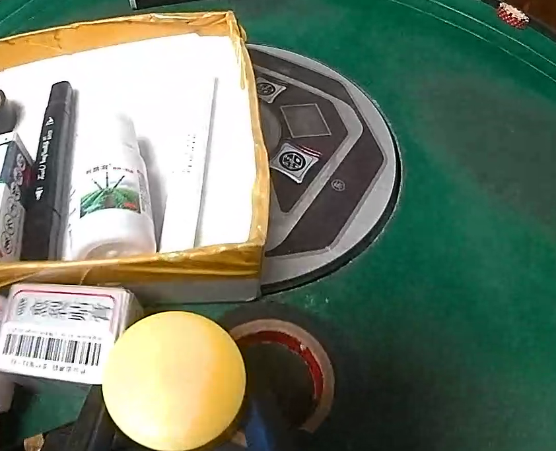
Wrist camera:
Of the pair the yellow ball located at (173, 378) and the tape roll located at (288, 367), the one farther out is the tape roll.
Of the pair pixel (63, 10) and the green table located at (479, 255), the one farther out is pixel (63, 10).
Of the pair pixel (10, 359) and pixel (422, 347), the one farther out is pixel (422, 347).
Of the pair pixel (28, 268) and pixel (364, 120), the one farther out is pixel (364, 120).
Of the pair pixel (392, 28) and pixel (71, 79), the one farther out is pixel (392, 28).
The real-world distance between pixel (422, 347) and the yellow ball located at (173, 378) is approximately 110 mm.
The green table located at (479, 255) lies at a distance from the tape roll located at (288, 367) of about 115 mm.
